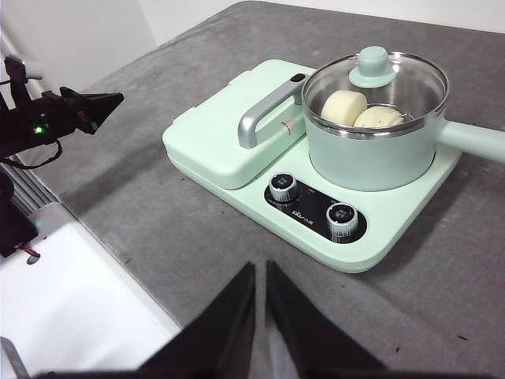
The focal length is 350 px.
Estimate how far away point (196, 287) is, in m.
0.435
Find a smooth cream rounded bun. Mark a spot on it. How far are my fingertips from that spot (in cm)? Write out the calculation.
Where the fingertips would meet: pixel (261, 273), depth ~ 12.3 cm
Smooth cream rounded bun: pixel (344, 106), depth ~ 42.6 cm
Forward = object depth - fingertip depth = 42.6 - 12.3 = 30.3 cm
Right of the fingertips ~ 10.1 cm
Down from the fingertips ~ -12.8 cm
Straight-line distance = sqrt(forward**2 + right**2 + down**2) = sqrt(30.3**2 + 10.1**2 + (-12.8)**2) = 34.4 cm
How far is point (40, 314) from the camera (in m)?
0.450
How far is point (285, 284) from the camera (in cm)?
10.3
